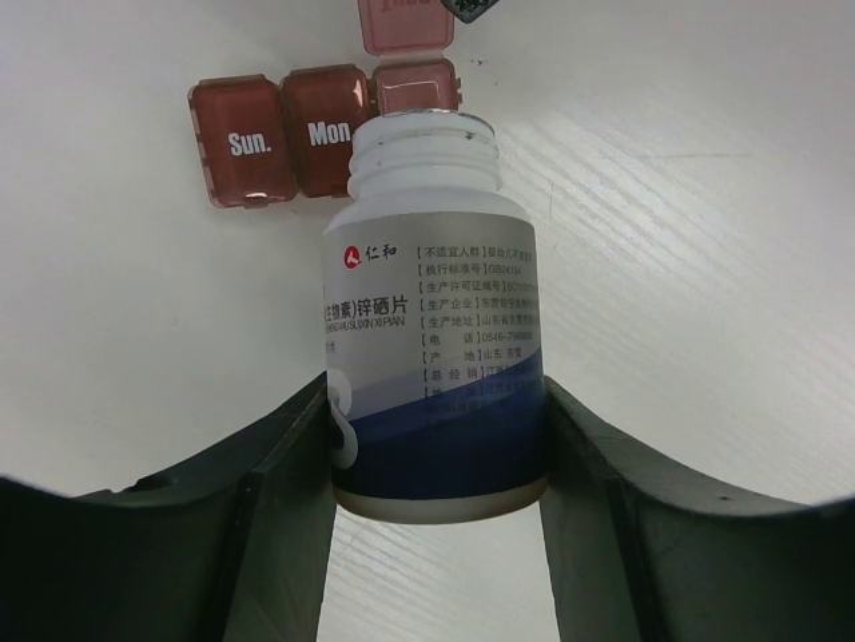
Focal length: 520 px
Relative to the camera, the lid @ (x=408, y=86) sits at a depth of 17 centimeters.
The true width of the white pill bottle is 5 centimeters.
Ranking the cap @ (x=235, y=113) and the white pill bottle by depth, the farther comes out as the cap.
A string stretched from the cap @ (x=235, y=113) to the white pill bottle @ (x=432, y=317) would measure 11 centimeters.
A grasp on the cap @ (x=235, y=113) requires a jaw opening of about 3 centimeters.
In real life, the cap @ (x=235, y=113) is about 4 centimeters long.
